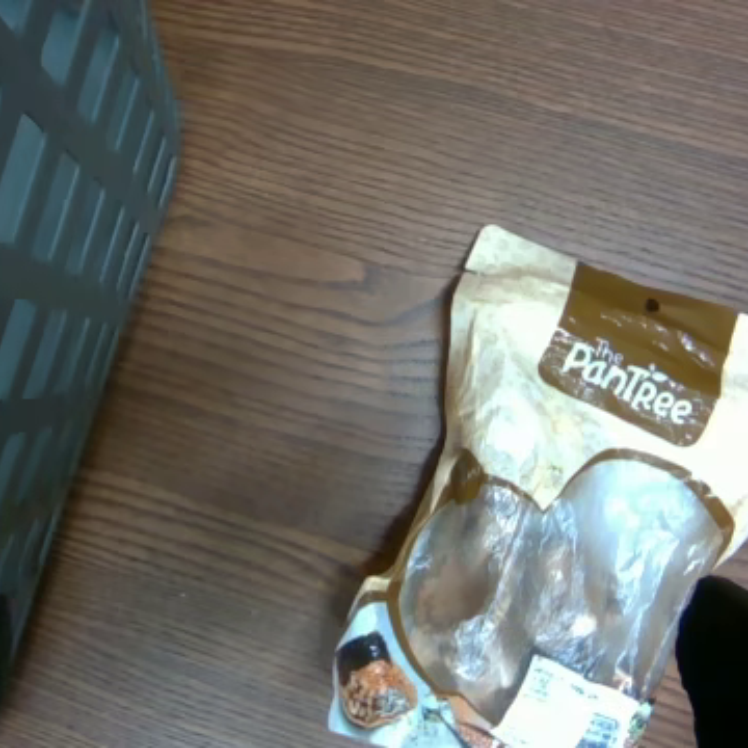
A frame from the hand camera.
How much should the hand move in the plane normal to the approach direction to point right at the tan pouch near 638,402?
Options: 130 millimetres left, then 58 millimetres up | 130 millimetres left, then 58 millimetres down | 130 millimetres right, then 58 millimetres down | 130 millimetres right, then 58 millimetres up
130 millimetres right, then 58 millimetres down
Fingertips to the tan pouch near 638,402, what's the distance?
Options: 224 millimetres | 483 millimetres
224 millimetres
